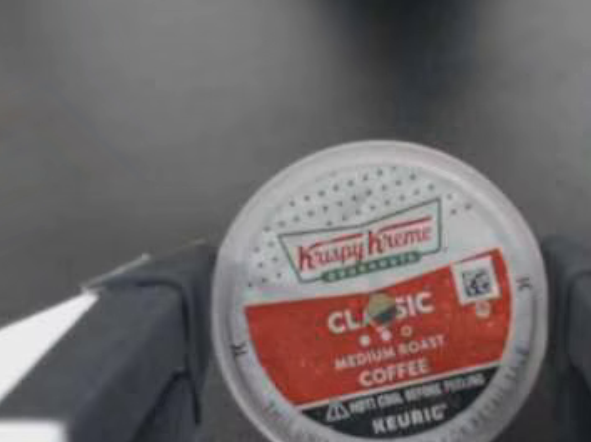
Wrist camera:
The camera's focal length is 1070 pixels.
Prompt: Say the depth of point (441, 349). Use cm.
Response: 11.8 centimetres.

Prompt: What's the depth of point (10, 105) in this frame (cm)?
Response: 51.5 centimetres.

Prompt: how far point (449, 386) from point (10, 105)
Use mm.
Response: 431 millimetres.

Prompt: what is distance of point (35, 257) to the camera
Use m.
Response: 0.434 metres.

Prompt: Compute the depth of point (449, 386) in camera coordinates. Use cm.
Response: 11.8 centimetres.

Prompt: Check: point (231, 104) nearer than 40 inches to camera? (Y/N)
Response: Y.

